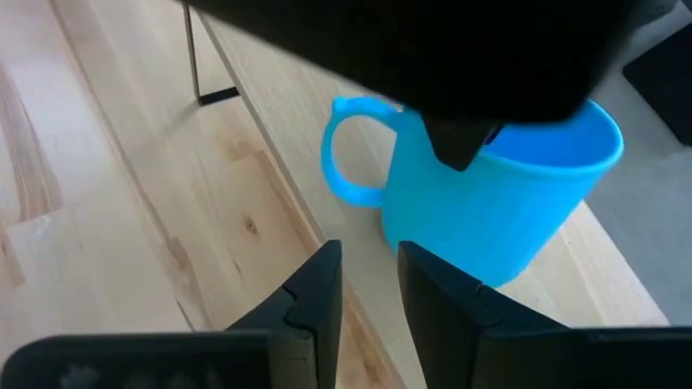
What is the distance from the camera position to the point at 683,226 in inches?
65.12

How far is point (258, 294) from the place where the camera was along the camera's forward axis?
1.049 ft

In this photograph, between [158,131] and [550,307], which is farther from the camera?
[158,131]

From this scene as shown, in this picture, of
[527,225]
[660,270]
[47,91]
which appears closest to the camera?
[527,225]

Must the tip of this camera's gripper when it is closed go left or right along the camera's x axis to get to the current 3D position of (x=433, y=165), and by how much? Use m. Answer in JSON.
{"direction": "right", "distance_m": 0.026}

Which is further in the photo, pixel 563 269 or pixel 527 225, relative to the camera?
pixel 563 269

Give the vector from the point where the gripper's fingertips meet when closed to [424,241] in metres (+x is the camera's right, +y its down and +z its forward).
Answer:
(0.028, 0.004, 0.060)

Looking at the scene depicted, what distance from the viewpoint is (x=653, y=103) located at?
1.75 metres

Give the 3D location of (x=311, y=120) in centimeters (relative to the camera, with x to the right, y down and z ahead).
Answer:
(-2.0, -4.6, 22.4)

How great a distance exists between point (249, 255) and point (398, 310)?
176 mm

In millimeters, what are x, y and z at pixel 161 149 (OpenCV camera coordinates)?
(-175, -42, 338)

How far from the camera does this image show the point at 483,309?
0.07 meters

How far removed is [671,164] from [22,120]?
243.9 cm

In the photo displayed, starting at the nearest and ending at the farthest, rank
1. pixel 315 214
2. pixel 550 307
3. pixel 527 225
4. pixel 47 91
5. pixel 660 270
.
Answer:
pixel 527 225 → pixel 315 214 → pixel 550 307 → pixel 47 91 → pixel 660 270

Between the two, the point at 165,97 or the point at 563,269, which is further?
the point at 165,97

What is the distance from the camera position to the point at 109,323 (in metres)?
0.28

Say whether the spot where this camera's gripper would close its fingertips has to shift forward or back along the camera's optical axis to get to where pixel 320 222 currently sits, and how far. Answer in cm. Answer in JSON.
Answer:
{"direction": "forward", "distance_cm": 9.5}

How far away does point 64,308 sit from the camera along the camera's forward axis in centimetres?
27.5

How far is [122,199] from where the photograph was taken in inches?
12.34

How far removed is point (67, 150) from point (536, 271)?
15.59 inches

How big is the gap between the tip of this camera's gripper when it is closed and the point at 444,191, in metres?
0.06

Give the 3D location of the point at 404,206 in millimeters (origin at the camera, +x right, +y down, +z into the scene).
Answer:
(30, 6, 171)

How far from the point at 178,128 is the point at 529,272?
33.2 centimetres

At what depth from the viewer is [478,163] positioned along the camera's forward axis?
133mm

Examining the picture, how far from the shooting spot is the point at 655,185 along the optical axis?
1.69 metres

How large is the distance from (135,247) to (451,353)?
1.013 feet

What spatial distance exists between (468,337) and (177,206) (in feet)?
1.03
